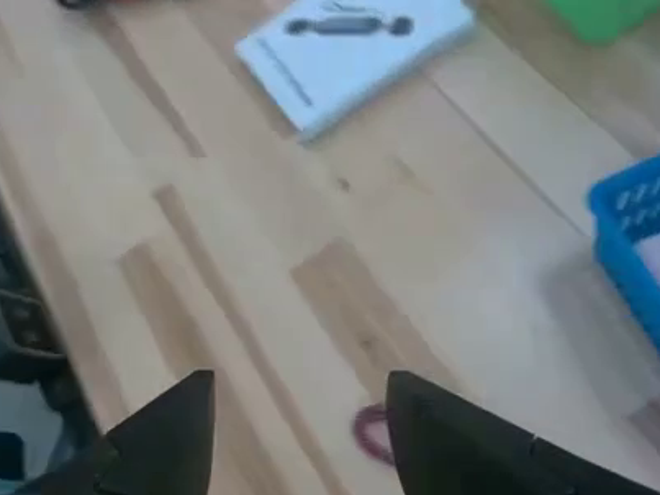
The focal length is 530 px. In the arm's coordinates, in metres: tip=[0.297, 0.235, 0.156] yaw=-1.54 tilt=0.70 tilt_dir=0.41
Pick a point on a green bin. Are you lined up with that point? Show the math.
Green bin: at (595, 23)
Going straight down, the gripper lands at: (377, 425)
Gap right in the picture ≈ 0.127 m
Gap up in the picture ≈ 0.204 m
Picture right, in the arm's axes = (cos(yaw), sin(yaw)) = (cos(-1.54), sin(-1.54)) = (0.031, -1.000)
Picture up, in the arm's axes = (-sin(yaw), cos(yaw)) = (1.000, 0.031)
Move = gap right · picture right + gap up · picture up = 0.127 · (0.031, -1.000) + 0.204 · (1.000, 0.031) = (0.208, -0.121) m
Goal = tip + move = (0.297, 0.235) + (0.208, -0.121) = (0.505, 0.114) m
Length of the move = √(0.208² + (-0.121)²) = 0.241 m
Lined up (within 0.02 m)? 0.241 ≥ 0.02, so no
